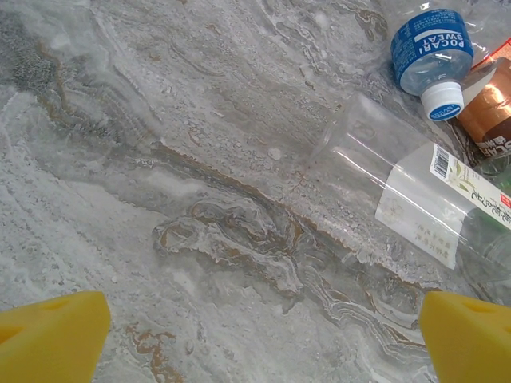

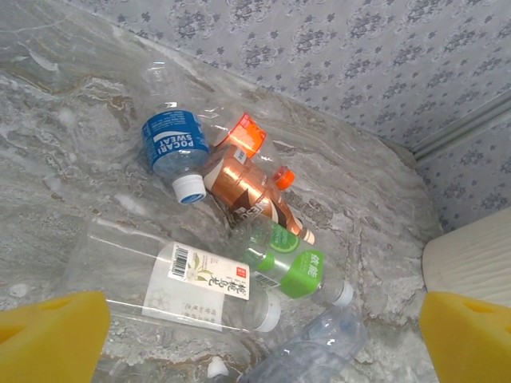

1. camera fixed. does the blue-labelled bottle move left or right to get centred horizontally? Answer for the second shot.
right
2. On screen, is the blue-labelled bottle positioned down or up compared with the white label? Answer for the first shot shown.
up
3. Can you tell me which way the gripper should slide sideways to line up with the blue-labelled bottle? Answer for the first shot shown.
right
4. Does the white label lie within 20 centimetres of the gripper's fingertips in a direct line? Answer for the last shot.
No
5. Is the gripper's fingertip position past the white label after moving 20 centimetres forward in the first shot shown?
Yes
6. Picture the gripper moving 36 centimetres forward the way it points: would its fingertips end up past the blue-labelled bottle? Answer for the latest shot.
Yes
